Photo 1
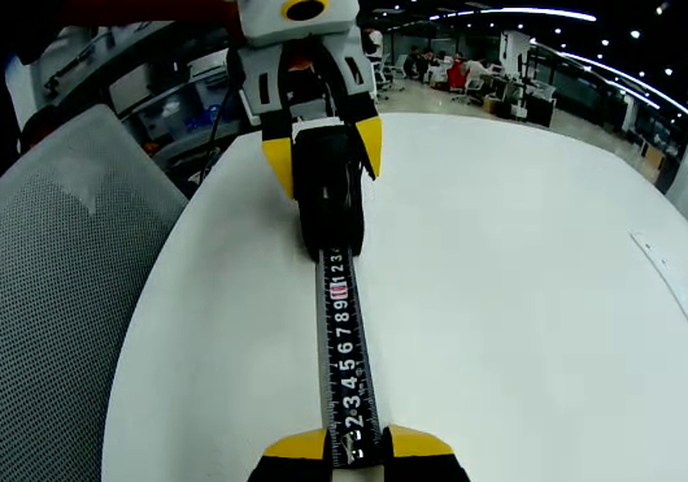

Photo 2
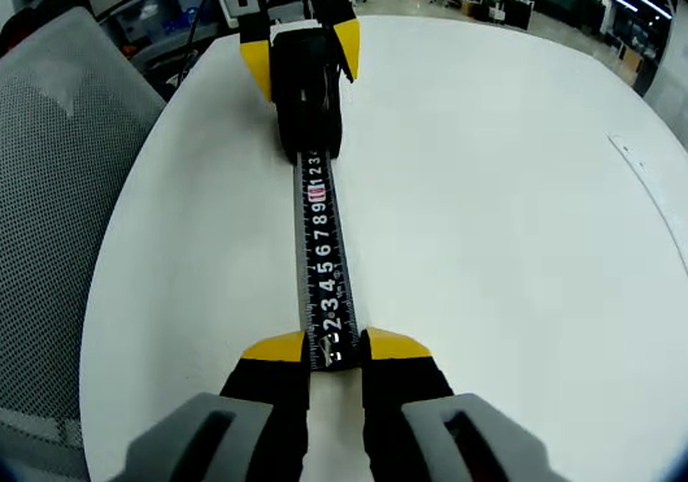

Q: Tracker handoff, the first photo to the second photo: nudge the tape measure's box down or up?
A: up
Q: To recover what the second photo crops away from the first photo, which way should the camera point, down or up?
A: up
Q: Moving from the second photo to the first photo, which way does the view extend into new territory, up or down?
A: up
